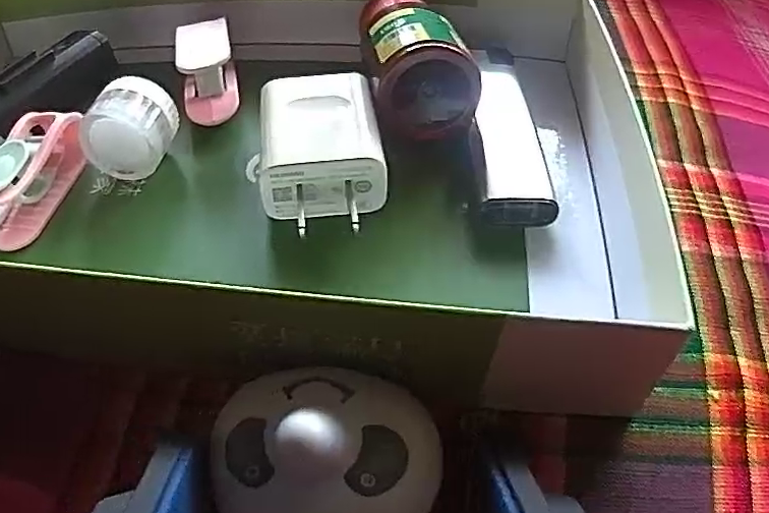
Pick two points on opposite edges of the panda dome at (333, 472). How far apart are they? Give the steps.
Actual span: about 4.4 cm
Opposite edges: (209, 469), (442, 476)
Span in pixels = sqrt((442 - 209)^2 + (476 - 469)^2) = 233 px
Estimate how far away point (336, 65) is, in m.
0.22
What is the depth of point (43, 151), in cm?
16.7
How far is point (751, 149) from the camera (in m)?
0.19
